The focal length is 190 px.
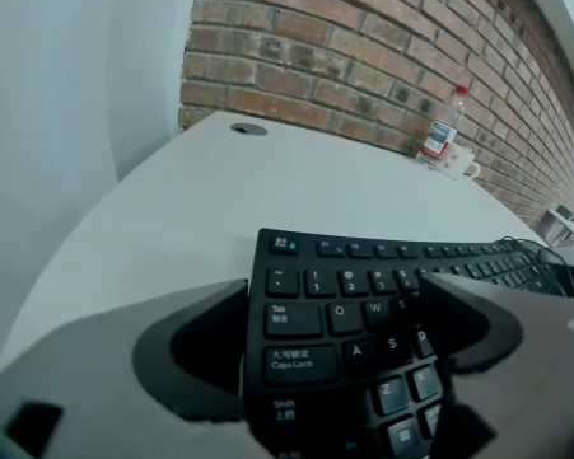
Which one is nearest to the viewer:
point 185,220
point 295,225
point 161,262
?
point 161,262

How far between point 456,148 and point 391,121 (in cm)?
19.4

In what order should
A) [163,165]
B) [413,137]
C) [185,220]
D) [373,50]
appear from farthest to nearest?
1. [413,137]
2. [373,50]
3. [163,165]
4. [185,220]

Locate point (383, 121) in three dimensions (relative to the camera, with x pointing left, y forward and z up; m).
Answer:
(-0.229, 0.376, 0.259)

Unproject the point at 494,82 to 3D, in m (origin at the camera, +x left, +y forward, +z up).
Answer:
(-0.587, 0.244, 0.406)

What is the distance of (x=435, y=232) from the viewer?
0.662 feet

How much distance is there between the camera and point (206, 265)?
0.427ft

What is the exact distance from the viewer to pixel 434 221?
21.9 cm

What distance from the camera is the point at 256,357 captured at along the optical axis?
0.083 metres

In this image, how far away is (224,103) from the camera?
1.190ft

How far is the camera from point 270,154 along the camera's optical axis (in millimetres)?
265

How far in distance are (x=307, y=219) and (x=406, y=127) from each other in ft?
1.391

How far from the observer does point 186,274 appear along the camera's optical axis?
122mm

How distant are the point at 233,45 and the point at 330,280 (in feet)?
1.453

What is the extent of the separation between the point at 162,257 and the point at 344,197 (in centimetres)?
18.8

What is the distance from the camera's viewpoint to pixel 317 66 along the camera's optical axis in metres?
0.303

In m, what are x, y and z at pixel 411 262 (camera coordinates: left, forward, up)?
(-0.083, 0.116, -0.026)

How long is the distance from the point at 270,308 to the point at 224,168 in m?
0.175

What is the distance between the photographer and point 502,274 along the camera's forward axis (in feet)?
0.354

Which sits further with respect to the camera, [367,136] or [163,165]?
[367,136]

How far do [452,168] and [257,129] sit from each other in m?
0.495

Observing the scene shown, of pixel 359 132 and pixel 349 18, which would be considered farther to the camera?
pixel 359 132
